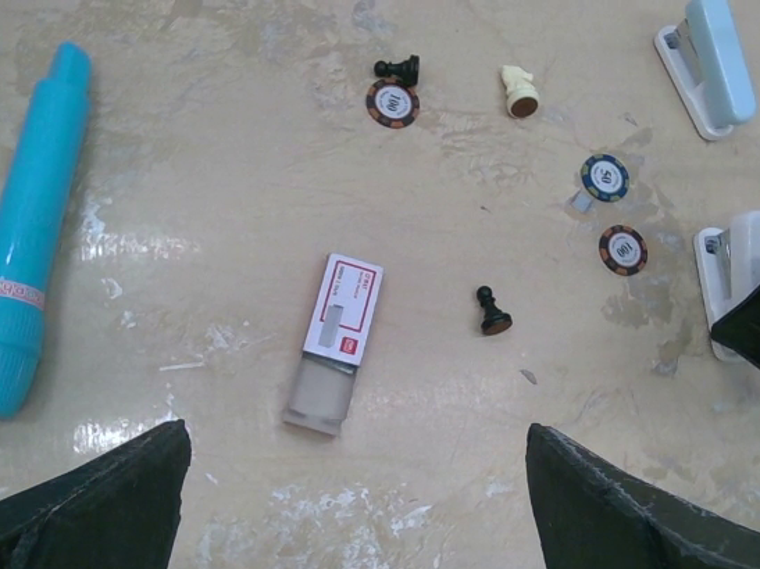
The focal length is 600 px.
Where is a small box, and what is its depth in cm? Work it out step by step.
Location: (345, 304)
Endpoints: (311, 427), (358, 262)
Size in pixels = sqrt((358 - 311)^2 + (427 - 262)^2) = 172 px
Real size ≈ 10.9 cm
Depth = focal length * real size / size in pixels = 600 * 10.9 / 172 = 38.0 cm
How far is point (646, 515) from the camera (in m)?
0.09
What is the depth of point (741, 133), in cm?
50.5
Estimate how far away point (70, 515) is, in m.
0.09
